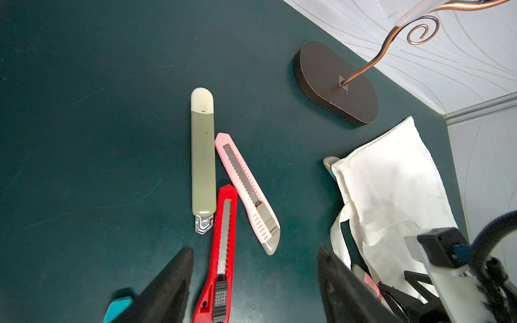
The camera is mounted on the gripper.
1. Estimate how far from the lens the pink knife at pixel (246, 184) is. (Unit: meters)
0.234 m.
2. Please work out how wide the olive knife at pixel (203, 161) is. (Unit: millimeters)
27 mm.
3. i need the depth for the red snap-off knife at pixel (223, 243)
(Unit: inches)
8.1 in.
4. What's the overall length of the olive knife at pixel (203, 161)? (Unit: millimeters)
165 mm.
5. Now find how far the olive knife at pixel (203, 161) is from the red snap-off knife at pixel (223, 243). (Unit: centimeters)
9.1 cm.
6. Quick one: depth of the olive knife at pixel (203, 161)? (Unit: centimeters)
21.3 cm.
